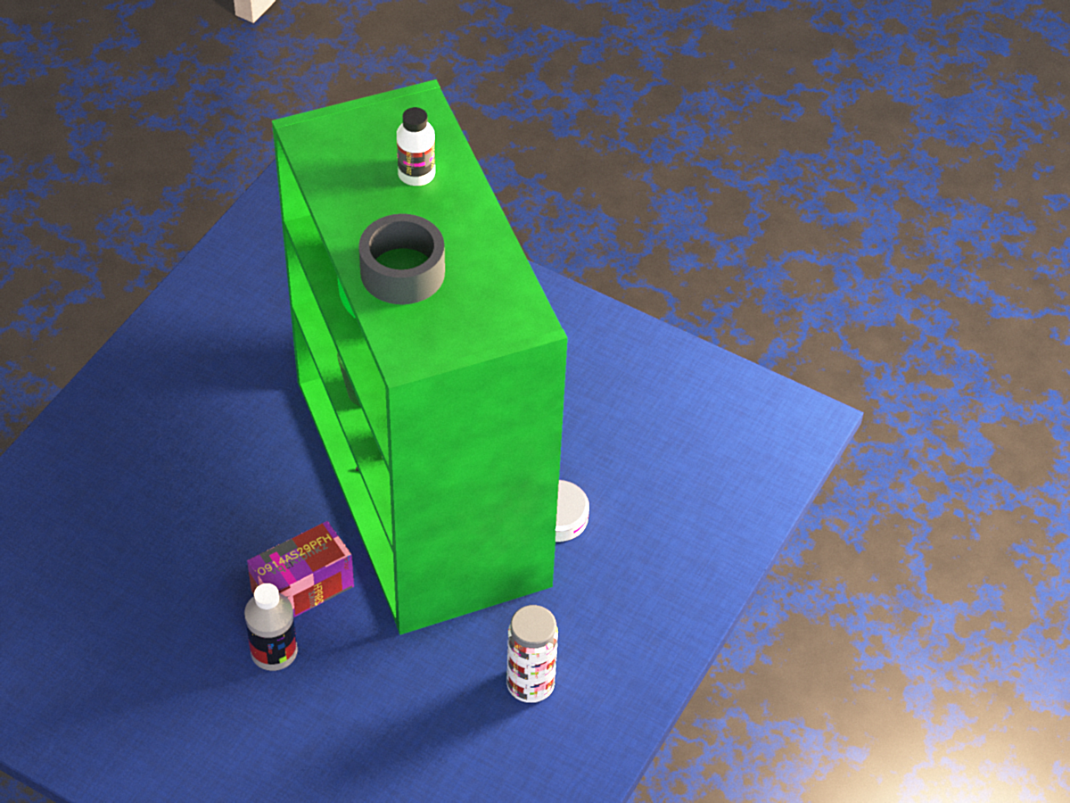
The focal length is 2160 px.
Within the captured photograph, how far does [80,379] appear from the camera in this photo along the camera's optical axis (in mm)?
3118

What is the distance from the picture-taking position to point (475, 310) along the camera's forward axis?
8.283 feet

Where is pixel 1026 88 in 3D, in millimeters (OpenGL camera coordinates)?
(1022, 649, -4491)

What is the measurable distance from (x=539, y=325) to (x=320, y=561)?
1.741ft

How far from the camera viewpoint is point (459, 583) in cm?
282.8

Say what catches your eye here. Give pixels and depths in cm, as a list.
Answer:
- bottle (415, 147): 259.2 cm

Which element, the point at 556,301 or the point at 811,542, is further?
the point at 811,542

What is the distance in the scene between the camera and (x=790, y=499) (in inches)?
118.97

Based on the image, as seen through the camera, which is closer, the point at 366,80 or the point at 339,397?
the point at 339,397

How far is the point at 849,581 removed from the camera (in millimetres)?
3732

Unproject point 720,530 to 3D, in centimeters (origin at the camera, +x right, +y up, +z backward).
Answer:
(25.6, -17.8, -298.6)

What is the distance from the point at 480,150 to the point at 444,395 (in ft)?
6.256

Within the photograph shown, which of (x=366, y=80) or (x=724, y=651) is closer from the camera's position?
(x=724, y=651)

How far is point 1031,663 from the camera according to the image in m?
3.641

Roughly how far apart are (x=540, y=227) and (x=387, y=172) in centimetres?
157.4

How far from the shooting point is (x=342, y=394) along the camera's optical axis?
2879mm

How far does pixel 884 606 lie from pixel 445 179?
141.3 centimetres

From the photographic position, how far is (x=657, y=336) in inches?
125.80
